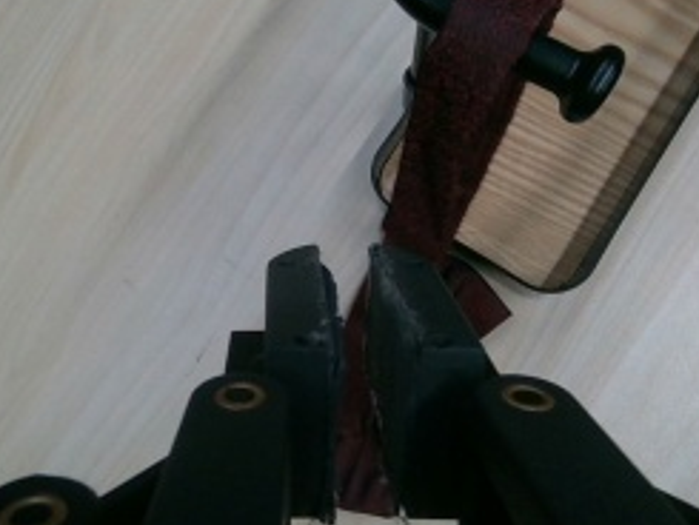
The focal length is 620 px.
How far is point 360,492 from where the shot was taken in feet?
0.881

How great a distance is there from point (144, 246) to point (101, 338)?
50 mm

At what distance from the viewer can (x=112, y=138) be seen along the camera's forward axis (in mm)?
313

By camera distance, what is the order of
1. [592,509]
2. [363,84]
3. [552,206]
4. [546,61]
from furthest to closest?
[363,84]
[552,206]
[546,61]
[592,509]

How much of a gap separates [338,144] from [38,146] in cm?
16.2

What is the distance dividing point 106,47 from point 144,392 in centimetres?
18.5

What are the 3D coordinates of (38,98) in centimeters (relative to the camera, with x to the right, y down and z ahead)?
(-17.0, -9.0, 32.0)

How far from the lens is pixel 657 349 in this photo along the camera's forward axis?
0.908 ft

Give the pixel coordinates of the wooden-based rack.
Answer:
(600, 132)

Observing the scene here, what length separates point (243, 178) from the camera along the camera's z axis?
30.3 centimetres

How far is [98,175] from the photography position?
31.1 centimetres

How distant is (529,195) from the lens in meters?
0.281

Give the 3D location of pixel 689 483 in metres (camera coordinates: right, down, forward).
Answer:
(0.139, 0.091, 0.269)

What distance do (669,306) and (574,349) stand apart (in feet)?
0.143

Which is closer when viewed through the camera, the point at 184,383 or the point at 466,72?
the point at 466,72

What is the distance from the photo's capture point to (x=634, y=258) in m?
0.283

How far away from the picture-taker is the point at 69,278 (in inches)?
11.94

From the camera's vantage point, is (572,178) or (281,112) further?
(281,112)
